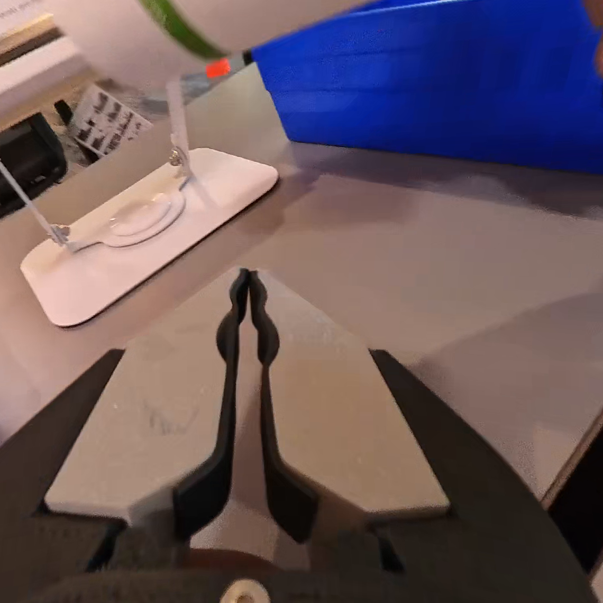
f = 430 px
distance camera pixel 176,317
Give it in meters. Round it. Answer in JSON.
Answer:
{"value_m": 0.10}
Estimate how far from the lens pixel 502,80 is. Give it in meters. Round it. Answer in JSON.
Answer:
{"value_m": 0.26}
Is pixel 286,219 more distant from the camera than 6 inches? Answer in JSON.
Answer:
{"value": true}
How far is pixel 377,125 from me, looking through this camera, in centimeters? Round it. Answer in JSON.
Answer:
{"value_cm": 34}
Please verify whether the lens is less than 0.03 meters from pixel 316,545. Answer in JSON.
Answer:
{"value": false}
